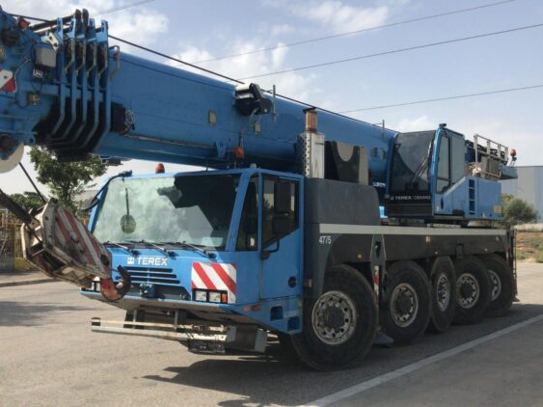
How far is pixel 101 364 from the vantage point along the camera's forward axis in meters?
7.68

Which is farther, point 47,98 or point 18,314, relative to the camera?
point 18,314

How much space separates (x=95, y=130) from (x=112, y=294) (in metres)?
1.82

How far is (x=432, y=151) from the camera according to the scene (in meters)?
10.7

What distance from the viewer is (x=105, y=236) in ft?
23.7

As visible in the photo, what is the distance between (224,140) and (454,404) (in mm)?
3886

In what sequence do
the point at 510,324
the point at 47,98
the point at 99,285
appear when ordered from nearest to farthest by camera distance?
1. the point at 47,98
2. the point at 99,285
3. the point at 510,324

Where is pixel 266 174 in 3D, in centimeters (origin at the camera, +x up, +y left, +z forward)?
(33, 5, 678)

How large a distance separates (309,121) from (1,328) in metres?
6.84

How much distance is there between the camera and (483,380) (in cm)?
702

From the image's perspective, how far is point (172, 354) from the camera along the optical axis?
27.4ft

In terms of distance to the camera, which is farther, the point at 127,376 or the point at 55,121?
the point at 127,376

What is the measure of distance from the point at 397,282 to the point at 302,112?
9.23ft

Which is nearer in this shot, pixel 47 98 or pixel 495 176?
pixel 47 98

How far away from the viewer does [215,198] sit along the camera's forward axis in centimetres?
675

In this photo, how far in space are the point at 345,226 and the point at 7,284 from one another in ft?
50.8

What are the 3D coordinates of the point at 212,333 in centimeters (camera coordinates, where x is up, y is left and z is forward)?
(-137, 62, 642)

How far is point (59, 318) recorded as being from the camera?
39.0 feet

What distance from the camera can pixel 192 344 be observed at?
6519 millimetres

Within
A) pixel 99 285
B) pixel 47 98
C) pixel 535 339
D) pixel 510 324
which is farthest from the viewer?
pixel 510 324

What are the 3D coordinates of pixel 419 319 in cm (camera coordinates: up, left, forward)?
(-177, -224, 944)

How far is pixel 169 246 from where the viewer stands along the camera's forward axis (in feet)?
21.6

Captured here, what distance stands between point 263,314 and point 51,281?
17176 mm
